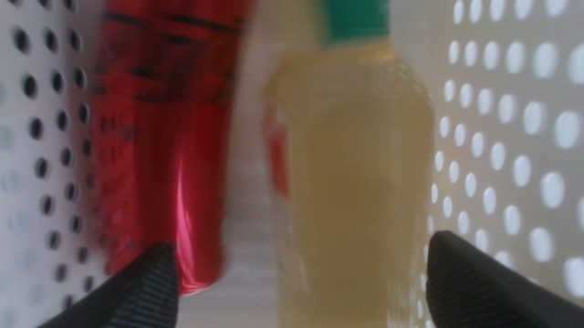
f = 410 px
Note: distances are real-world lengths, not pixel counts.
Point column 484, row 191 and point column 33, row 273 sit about 197 millimetres from each other.
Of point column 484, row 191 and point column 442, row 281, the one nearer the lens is point column 442, row 281.
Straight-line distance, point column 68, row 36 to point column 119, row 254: 94 millimetres.
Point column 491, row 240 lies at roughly 206 millimetres from the camera.
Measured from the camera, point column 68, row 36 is 167 millimetres away.
